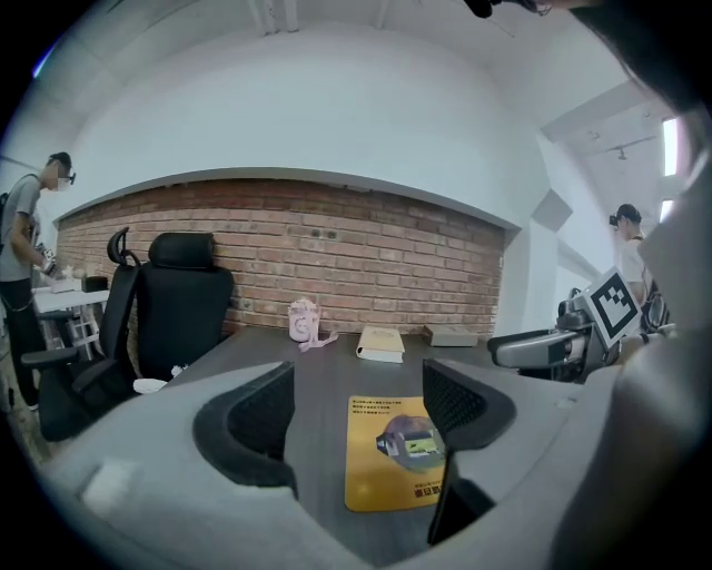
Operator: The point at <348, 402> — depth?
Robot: 338 millimetres from the camera.
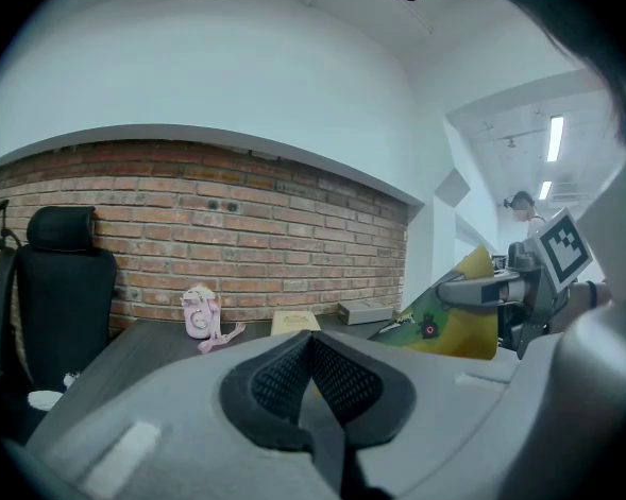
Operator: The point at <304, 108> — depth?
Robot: 514 millimetres from the camera.
